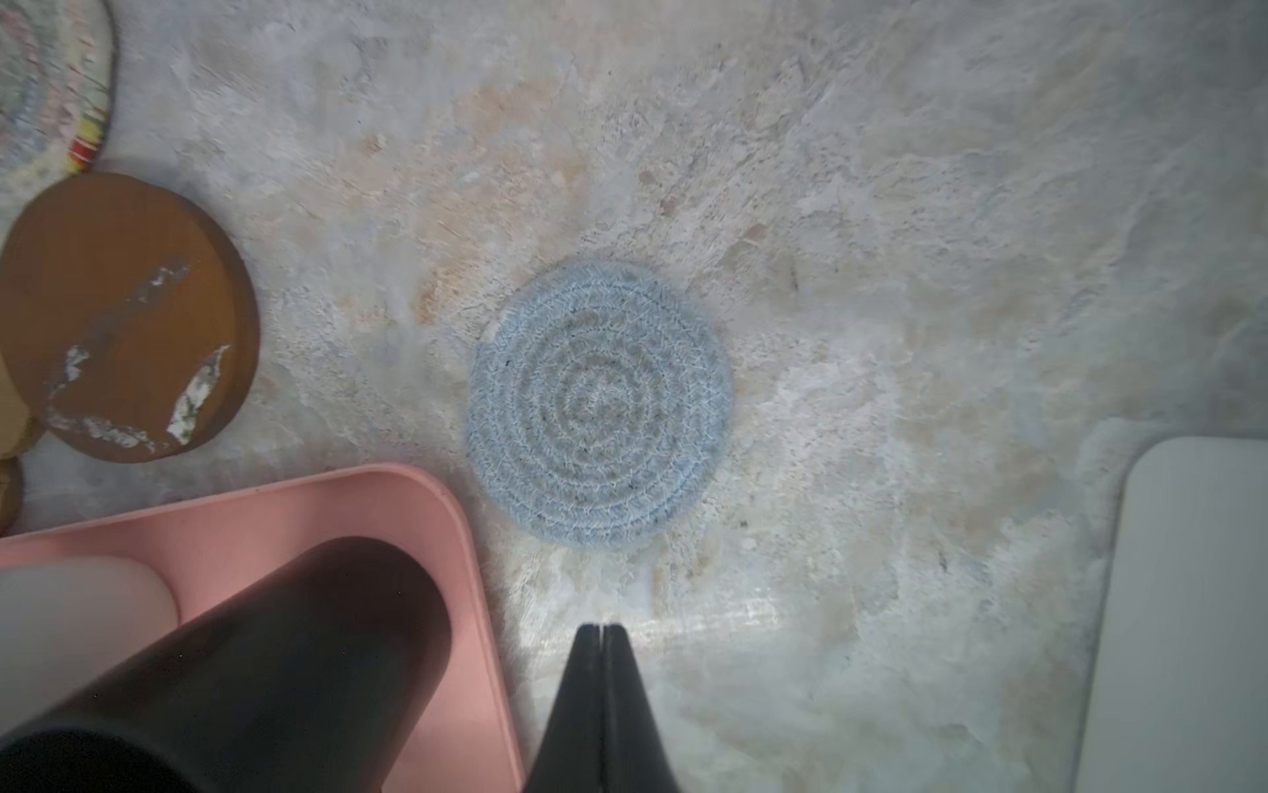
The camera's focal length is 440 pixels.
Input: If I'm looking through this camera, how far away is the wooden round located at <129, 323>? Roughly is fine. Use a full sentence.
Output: The range from the camera to the wooden round located at <129, 323> is 19 cm.
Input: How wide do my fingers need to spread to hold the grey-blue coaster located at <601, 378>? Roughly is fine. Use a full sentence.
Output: The estimated width of the grey-blue coaster located at <601, 378> is 11 cm.
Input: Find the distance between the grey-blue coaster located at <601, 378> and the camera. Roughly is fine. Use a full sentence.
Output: The depth at the grey-blue coaster located at <601, 378> is 18 cm.
